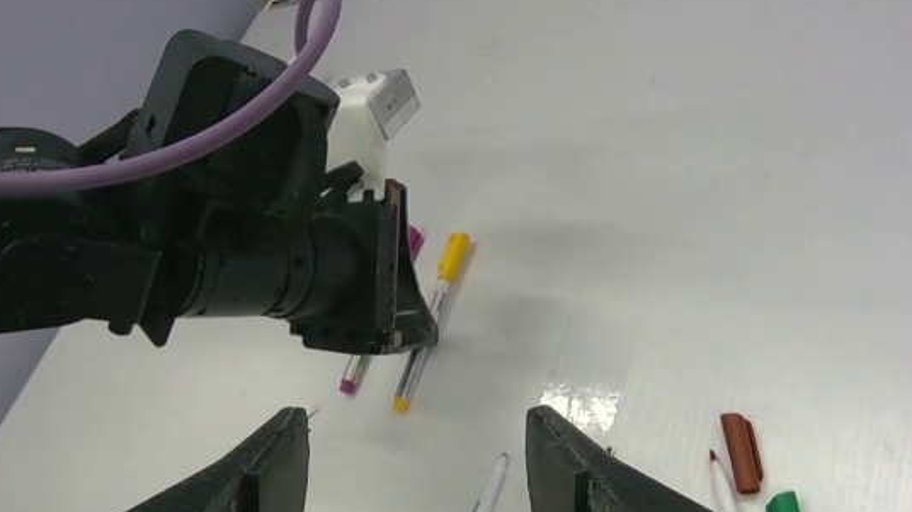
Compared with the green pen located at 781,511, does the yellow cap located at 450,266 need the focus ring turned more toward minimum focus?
no

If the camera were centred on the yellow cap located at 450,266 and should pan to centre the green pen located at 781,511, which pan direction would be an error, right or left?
left

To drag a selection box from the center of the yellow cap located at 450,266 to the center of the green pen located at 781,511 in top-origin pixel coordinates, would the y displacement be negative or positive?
positive

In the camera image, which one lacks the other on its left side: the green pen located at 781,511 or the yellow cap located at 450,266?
the yellow cap

